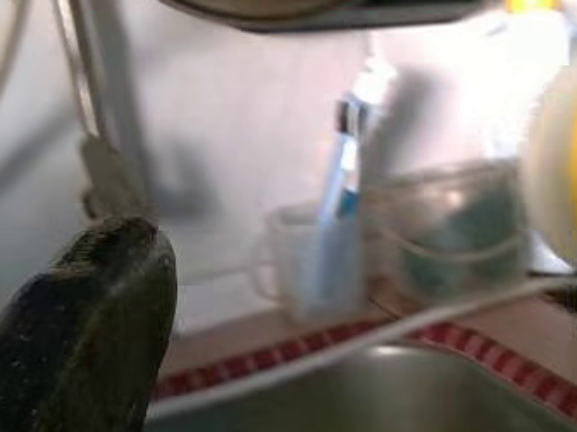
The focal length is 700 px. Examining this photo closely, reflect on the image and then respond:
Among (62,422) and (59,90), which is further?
(59,90)

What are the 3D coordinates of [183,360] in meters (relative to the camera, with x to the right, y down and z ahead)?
(-0.072, 0.100, 0.488)

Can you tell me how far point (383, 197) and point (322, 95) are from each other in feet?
0.33

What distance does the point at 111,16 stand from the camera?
0.47 m

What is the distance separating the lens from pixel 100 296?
0.252 ft

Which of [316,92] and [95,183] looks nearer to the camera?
[95,183]

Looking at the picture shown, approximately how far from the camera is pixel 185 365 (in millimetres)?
479

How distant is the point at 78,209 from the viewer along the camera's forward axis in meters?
0.49

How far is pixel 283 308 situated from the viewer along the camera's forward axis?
0.52 m

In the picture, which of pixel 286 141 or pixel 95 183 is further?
pixel 286 141

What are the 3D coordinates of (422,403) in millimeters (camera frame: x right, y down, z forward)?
(94, 130, 479)

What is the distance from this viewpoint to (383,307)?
51.2 centimetres

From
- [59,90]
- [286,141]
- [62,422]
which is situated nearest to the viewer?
[62,422]

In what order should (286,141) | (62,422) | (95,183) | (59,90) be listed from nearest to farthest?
1. (62,422)
2. (95,183)
3. (59,90)
4. (286,141)

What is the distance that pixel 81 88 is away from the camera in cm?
44.4

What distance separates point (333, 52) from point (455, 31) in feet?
0.37

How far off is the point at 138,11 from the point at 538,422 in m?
0.37

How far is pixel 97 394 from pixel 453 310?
1.424 feet

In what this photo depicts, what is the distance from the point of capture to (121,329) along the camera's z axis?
0.08 m

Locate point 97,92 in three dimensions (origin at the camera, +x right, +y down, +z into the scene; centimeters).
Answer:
(-12.2, -8.0, 45.2)

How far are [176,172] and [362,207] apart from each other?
13.7 centimetres

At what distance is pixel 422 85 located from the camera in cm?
56.7

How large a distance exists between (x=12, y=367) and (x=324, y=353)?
0.41 m
